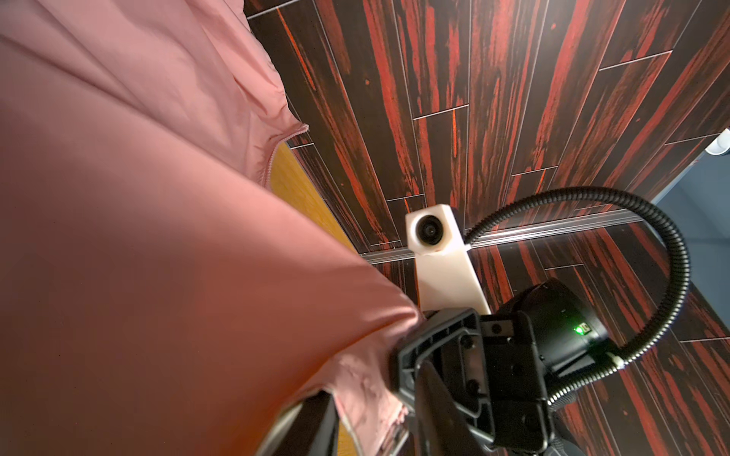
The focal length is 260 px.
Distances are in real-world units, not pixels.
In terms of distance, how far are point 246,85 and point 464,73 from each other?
14.15 inches

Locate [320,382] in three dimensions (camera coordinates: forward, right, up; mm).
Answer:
(82, -18, -45)

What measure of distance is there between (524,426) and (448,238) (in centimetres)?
10.6

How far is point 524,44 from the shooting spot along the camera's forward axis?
423mm

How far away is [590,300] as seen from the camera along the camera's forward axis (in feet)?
2.409

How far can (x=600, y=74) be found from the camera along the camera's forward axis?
1.521ft

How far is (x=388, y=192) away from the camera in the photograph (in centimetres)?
70.5

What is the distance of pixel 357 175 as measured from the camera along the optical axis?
654mm

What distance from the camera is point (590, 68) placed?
45.5 centimetres

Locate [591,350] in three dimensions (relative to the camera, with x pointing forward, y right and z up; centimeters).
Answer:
(19.4, 16.2, -8.4)

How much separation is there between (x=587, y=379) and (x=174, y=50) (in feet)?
1.446

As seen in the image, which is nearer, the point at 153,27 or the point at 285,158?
the point at 153,27

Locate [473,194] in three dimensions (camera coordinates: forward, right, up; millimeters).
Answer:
(722, 272, 101)

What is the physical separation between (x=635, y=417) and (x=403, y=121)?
0.829 metres

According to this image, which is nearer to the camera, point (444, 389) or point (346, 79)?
point (444, 389)

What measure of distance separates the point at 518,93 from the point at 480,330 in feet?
1.625

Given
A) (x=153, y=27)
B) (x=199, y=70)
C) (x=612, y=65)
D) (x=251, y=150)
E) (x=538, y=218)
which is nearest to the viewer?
(x=153, y=27)

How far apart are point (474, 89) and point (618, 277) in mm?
693

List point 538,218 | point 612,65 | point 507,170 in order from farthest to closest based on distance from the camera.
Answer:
point 538,218
point 507,170
point 612,65

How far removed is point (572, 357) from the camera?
19.6 centimetres

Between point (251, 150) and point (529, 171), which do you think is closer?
point (251, 150)

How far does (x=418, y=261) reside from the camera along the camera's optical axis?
0.197 metres

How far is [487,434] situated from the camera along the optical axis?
13.0cm
